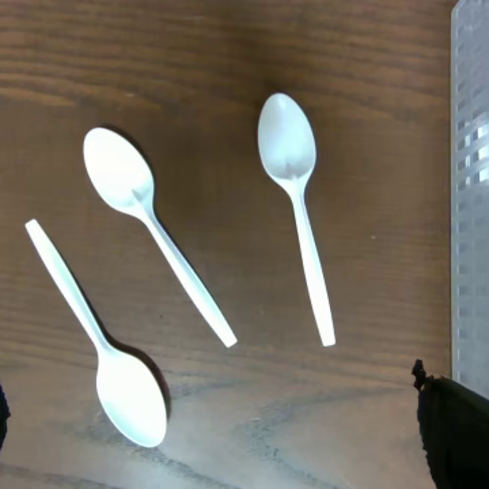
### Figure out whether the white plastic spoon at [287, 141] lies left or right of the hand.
right

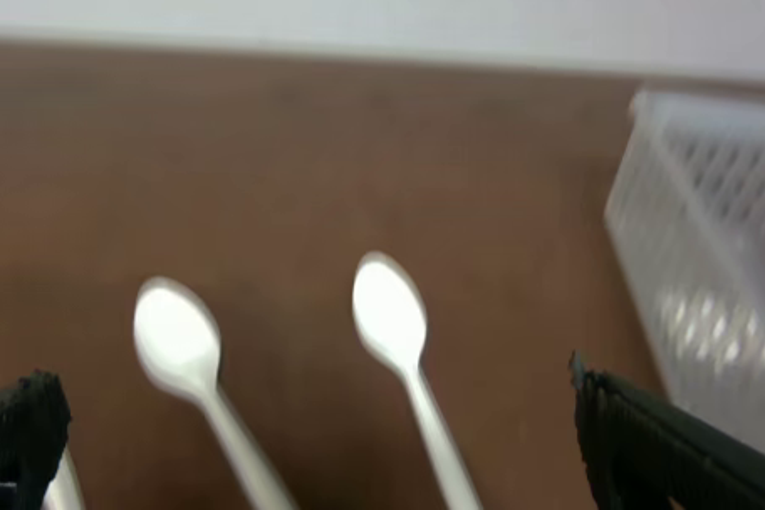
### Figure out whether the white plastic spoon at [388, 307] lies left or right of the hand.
right

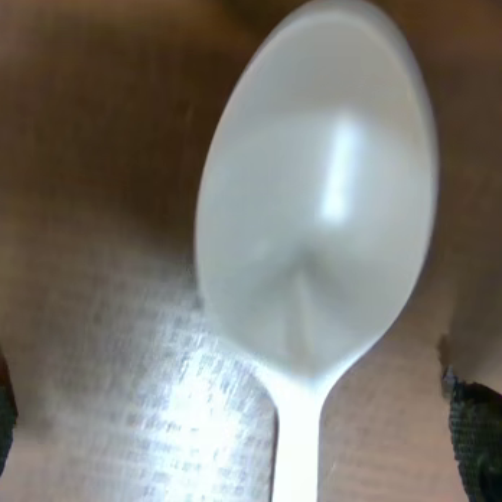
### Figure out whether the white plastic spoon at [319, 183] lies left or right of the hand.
right

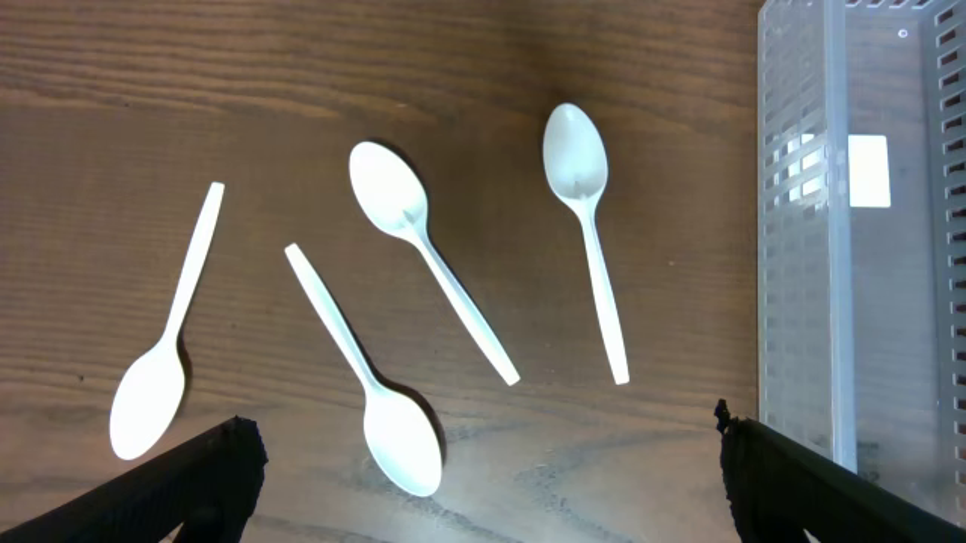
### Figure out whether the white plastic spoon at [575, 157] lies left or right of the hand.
right

